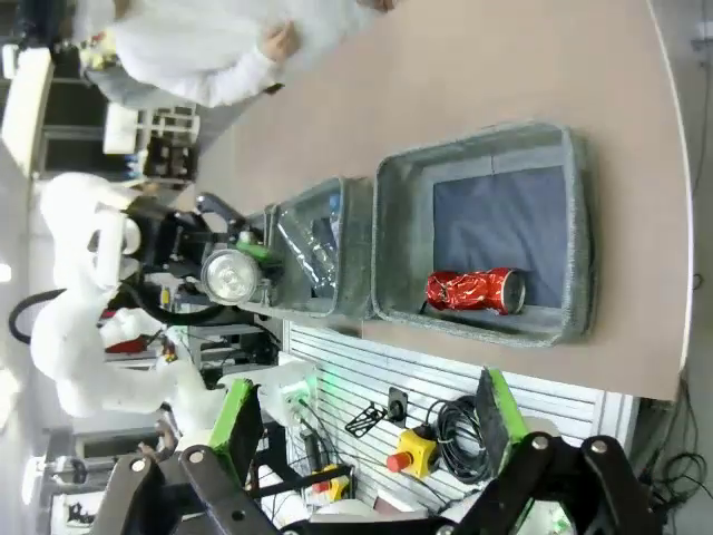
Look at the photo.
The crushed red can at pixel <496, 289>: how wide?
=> About 4.3 cm, judging by the image.
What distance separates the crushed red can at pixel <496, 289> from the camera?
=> It's about 43.4 cm away.
